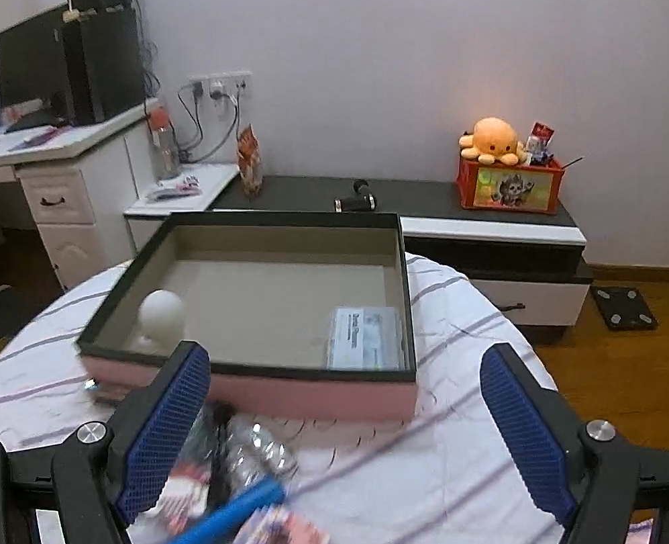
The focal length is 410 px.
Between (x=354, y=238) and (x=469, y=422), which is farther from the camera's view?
(x=354, y=238)

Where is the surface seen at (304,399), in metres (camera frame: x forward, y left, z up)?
(0.296, 0.022, -0.094)

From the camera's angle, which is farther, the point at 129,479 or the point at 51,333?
the point at 51,333

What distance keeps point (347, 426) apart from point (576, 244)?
1.07 meters

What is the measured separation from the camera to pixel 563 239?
108.5cm

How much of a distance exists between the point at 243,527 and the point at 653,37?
1.71 m

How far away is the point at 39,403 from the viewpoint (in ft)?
0.99

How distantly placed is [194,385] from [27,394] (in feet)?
1.13

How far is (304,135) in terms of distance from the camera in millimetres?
1402

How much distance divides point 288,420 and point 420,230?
0.92 meters

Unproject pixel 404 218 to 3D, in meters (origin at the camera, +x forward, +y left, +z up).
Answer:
(1.202, -0.205, 0.156)

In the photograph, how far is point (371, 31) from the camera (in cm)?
116.6

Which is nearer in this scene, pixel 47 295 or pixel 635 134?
pixel 635 134

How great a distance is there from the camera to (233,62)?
4.187ft

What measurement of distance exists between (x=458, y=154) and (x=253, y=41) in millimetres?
812

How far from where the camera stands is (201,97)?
1.36 meters

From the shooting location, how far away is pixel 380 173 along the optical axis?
1447mm

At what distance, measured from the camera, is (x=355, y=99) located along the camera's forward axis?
1.31m

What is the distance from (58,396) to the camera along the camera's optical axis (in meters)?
0.31

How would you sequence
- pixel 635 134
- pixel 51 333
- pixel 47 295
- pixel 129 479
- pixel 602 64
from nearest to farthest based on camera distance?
pixel 129 479 → pixel 51 333 → pixel 602 64 → pixel 635 134 → pixel 47 295

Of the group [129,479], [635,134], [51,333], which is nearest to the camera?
[129,479]

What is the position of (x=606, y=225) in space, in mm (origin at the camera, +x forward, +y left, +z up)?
(1417, -1105, 168)

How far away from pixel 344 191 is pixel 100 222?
799mm
